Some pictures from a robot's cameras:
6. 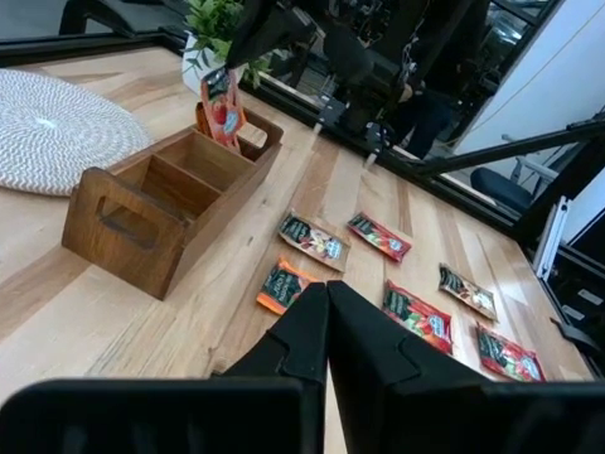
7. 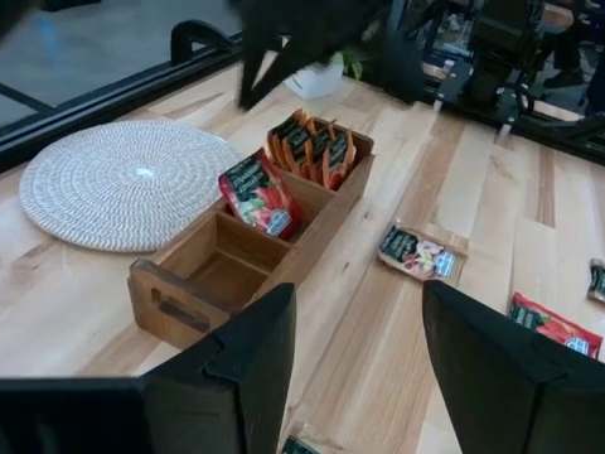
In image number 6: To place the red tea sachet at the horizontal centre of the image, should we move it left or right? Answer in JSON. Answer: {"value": "left"}
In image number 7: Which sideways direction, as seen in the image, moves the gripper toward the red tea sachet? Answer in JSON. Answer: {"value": "right"}
